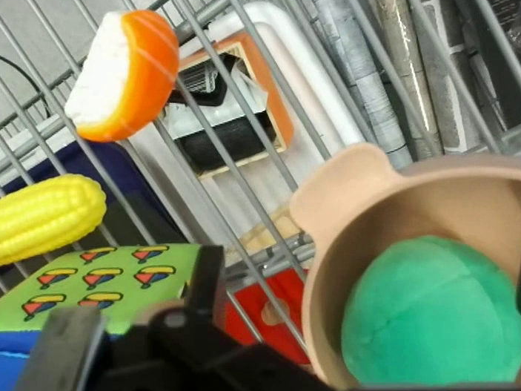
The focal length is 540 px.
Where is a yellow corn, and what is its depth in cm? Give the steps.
Pixel: (46, 214)
Endpoints: (16, 191), (39, 254)
Size in the image = sqrt((39 - 16)**2 + (254 - 191)**2) = 67 px
True size ~ 3.1 cm
Depth = focal length * true size / size in the image = 540 * 3.1 / 67 = 25.0 cm
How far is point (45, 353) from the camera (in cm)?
10.0
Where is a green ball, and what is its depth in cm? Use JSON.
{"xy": [431, 326], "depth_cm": 17.6}
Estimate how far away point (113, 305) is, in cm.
20.7
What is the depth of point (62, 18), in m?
1.019
